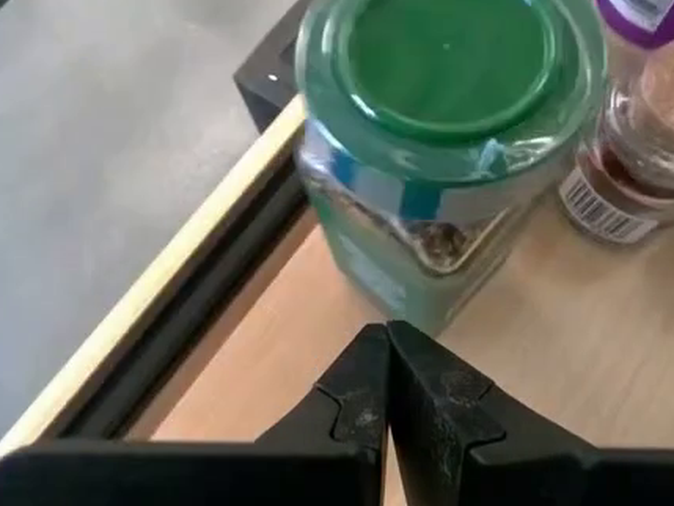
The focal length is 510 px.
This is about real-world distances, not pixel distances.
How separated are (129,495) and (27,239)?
1.349 m

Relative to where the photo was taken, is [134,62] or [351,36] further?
[134,62]

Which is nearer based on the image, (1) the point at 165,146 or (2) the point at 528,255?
(2) the point at 528,255

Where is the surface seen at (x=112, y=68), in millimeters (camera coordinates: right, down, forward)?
(-577, -474, 1298)

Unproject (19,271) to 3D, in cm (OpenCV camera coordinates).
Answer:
(-73.1, 4.2, 115.8)

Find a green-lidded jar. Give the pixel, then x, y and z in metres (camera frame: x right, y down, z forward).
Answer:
(448, 143), at (0.017, -0.016, 0.077)

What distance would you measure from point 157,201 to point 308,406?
1.184m

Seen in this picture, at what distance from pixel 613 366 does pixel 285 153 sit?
5.72 inches

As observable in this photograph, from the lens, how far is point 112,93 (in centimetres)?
127.4

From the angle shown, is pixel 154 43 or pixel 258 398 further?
pixel 154 43

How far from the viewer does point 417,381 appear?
0.077 m

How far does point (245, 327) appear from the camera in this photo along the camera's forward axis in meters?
0.167

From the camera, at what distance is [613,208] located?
0.488 feet

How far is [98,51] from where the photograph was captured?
52.05 inches

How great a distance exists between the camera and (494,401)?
0.228ft

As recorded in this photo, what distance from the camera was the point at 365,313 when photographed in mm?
164

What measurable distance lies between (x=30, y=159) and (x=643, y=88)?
141.0 cm

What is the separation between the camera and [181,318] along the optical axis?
0.625ft
